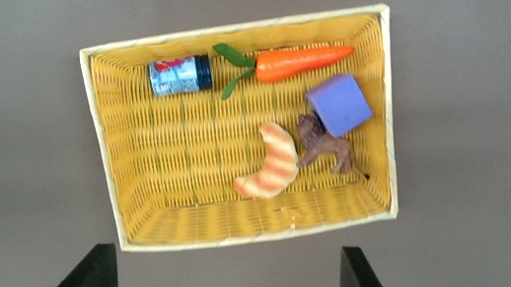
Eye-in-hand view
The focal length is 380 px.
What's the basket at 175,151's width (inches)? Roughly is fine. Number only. 15
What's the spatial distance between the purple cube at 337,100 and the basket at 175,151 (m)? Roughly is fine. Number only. 0.24
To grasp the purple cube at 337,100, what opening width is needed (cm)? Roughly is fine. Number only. 6
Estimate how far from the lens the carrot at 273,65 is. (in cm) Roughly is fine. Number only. 51
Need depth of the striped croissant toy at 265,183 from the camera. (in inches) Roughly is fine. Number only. 21
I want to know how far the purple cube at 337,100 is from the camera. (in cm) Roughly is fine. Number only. 50
